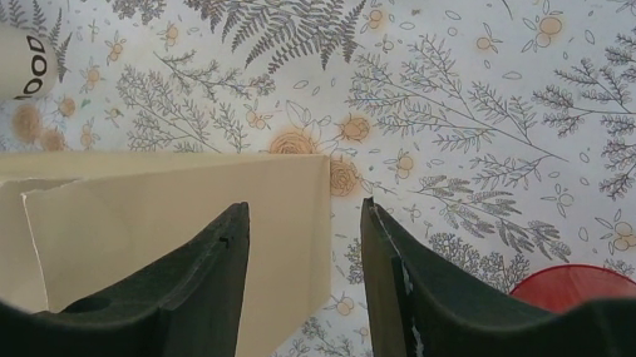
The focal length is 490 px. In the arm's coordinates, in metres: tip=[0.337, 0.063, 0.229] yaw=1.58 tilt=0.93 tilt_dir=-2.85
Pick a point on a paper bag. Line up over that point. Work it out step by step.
Paper bag: pixel (37, 232)
Spot straight below the gripper: (416, 178)
Gap right in the image ≈ -0.053 m
Gap up in the image ≈ -0.002 m
Image right, in the arm's axes = (cos(yaw), sin(yaw)) = (cos(1.58), sin(1.58)) = (-0.009, 1.000)
Image up, in the arm's axes = (-sin(yaw), cos(yaw)) = (-1.000, -0.009)
Move = gap right × image right + gap up × image up = -0.053 × (-0.009, 1.000) + (-0.002) × (-1.000, -0.009) = (0.002, -0.053) m
Goal = tip + move = (0.337, 0.063) + (0.002, -0.053) = (0.339, 0.010) m
Length of the move = √(0.002² + (-0.053)²) = 0.053 m
Lined up already (within 0.02 m)? 0.053 ≥ 0.02, so no
